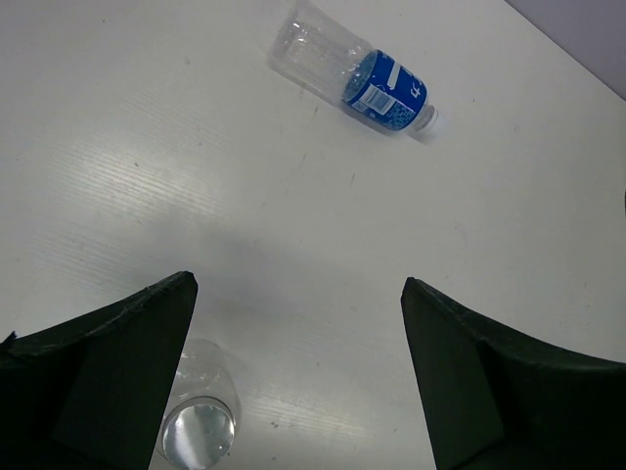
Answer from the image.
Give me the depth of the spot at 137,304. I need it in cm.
10.7
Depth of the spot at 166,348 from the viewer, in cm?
12.3
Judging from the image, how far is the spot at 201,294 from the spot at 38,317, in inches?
5.7
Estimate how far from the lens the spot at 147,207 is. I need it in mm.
375
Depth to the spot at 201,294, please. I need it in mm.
397
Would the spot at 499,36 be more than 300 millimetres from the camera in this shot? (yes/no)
Yes
